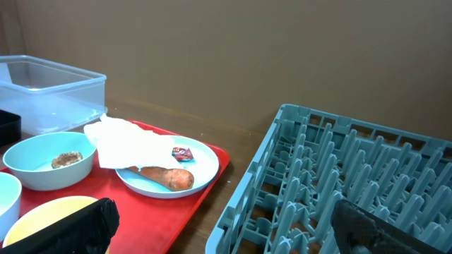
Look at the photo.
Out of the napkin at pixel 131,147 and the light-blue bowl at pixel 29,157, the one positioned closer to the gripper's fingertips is the napkin.
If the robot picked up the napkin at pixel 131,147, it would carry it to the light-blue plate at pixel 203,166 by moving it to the right in the frame.
